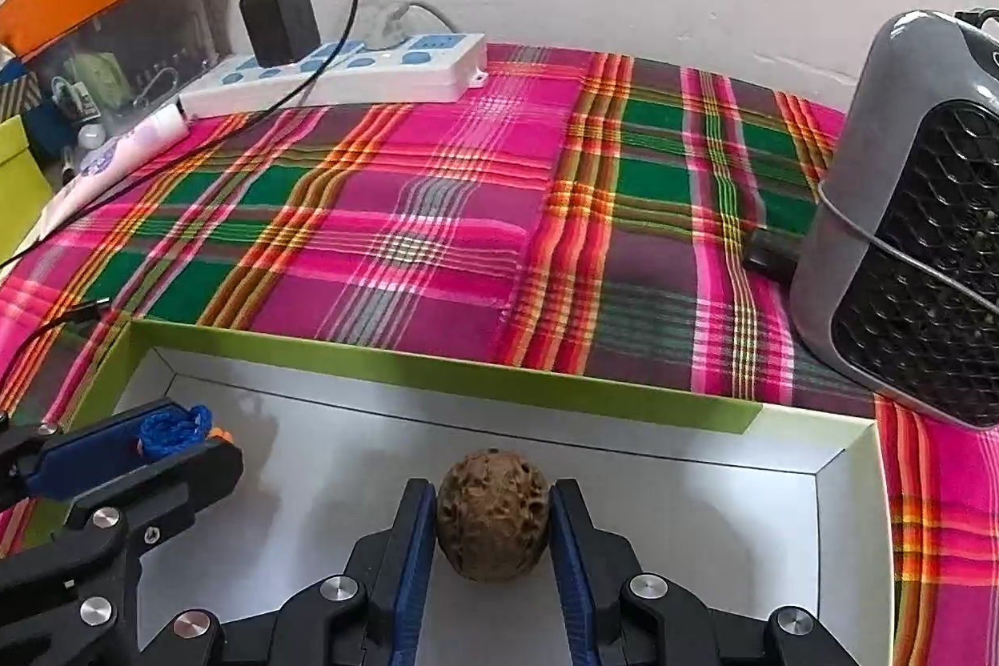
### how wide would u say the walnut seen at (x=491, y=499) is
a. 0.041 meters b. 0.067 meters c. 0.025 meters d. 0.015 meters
c. 0.025 meters

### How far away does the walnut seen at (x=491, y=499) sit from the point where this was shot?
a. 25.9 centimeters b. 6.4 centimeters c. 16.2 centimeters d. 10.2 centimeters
d. 10.2 centimeters

